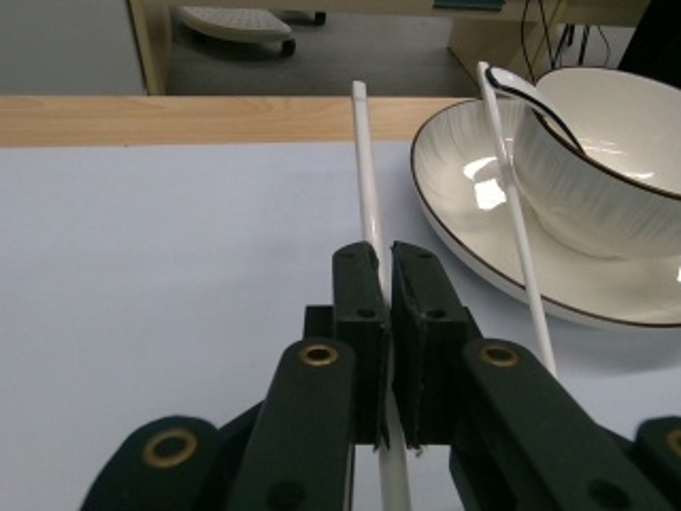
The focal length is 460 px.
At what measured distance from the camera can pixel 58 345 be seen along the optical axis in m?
0.181

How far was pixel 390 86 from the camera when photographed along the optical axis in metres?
1.624

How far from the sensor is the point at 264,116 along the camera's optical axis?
35.0 centimetres

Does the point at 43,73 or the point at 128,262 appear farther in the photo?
the point at 43,73

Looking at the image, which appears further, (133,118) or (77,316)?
(133,118)

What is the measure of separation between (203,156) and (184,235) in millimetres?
67

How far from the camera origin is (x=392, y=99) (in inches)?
15.27

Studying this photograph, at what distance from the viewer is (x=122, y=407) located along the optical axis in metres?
0.168

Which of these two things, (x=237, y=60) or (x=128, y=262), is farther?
(x=237, y=60)

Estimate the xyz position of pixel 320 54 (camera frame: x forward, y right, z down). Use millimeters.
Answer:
(1720, -77, -755)

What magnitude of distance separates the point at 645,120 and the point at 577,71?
0.154 ft

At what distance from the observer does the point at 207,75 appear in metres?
1.521

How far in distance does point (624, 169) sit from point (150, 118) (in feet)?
1.017

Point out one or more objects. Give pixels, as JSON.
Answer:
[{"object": "white chopstick", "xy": [367, 182]}]

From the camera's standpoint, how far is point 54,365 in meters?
0.176

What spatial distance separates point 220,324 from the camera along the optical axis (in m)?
0.198

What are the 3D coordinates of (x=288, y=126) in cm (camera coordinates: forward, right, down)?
(34.4, -3.9, -9.6)

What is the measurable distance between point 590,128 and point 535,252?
0.080m
